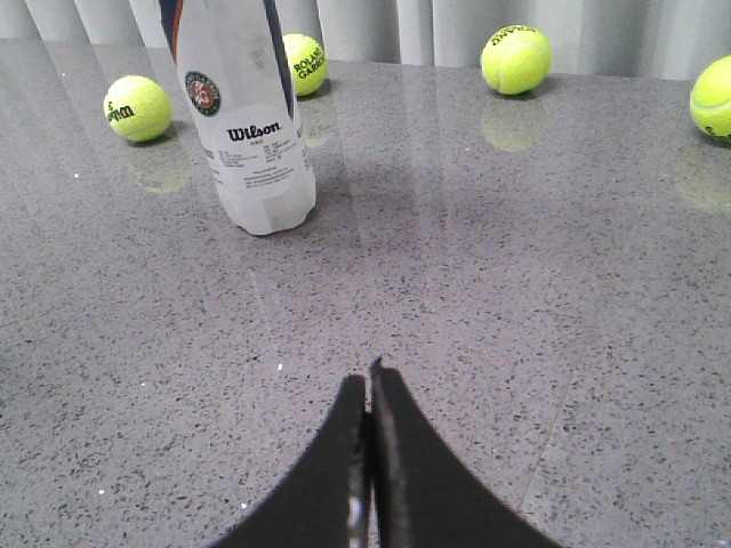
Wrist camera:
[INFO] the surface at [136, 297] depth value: 39.0 cm
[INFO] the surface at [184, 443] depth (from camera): 28.8 cm
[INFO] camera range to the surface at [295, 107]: 39.4 cm
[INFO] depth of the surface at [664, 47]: 59.2 cm
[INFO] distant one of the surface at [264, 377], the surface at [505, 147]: the surface at [505, 147]
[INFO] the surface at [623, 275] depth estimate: 35.0 cm
